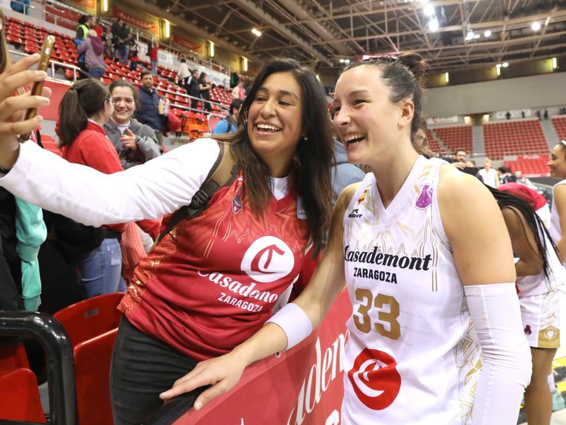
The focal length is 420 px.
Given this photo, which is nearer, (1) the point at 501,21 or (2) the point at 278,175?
(2) the point at 278,175

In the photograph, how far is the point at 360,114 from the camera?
1144mm

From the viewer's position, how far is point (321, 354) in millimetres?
1645

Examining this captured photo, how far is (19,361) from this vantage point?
55.4 inches

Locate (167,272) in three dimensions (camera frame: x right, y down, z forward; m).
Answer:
(-0.35, 0.18, 1.28)

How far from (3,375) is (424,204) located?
1.36 metres

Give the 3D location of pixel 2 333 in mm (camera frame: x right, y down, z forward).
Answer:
(-521, 225, 792)

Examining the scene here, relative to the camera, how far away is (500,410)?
987 millimetres

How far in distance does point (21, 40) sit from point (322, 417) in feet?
38.3

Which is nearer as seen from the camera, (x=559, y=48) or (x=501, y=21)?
(x=501, y=21)

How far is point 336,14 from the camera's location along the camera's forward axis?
654 inches

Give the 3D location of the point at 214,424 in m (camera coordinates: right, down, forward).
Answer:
(-0.16, 0.50, 0.99)

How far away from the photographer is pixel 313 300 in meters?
1.35

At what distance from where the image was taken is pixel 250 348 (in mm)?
1121

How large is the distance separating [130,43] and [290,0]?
18.8ft

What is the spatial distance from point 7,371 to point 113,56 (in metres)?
12.7

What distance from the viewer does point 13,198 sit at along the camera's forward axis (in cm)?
137

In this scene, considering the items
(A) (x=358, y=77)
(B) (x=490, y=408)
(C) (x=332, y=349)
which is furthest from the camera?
(C) (x=332, y=349)

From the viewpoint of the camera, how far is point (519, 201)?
1.89 m

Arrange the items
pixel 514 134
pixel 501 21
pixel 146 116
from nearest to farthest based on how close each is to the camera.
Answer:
pixel 146 116 → pixel 501 21 → pixel 514 134

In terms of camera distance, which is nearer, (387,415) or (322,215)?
(387,415)

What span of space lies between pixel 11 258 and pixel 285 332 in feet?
3.13

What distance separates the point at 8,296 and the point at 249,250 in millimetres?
712
